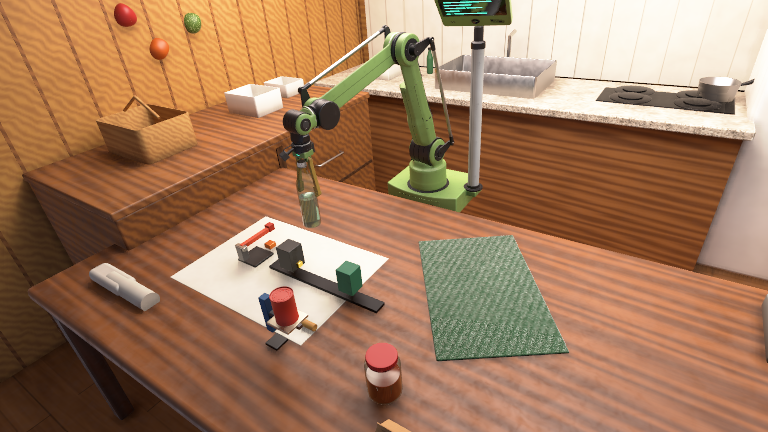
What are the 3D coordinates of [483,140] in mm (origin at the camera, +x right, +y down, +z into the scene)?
(690, -524, 3026)

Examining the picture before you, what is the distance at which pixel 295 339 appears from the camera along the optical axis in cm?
135.7

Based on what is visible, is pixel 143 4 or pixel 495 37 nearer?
pixel 143 4

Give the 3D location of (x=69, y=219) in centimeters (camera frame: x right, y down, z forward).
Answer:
(-152.3, 1.7, 211.2)

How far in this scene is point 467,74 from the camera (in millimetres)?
2949

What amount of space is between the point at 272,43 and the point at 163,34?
2.817 feet

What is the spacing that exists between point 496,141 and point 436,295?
178.7 cm

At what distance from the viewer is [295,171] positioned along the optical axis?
2.43m

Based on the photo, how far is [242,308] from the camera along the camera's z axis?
1495 millimetres

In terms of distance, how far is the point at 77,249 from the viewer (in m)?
2.28

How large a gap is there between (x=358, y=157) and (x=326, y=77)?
1151mm

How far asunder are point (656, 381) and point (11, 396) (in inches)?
113.46

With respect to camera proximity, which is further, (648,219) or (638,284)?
(648,219)

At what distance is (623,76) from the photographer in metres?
3.04

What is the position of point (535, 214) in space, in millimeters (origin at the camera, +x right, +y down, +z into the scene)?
(1067, -11, 3073)

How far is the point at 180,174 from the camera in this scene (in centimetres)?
203.4

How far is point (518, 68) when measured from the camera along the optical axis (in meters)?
3.21

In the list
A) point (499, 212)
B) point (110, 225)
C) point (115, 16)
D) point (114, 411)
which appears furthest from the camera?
point (499, 212)

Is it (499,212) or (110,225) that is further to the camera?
(499,212)

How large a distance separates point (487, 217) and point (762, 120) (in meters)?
1.66

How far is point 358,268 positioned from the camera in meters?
1.44

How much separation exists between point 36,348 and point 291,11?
276.6 cm

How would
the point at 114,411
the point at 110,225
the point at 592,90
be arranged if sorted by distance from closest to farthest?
the point at 110,225, the point at 114,411, the point at 592,90
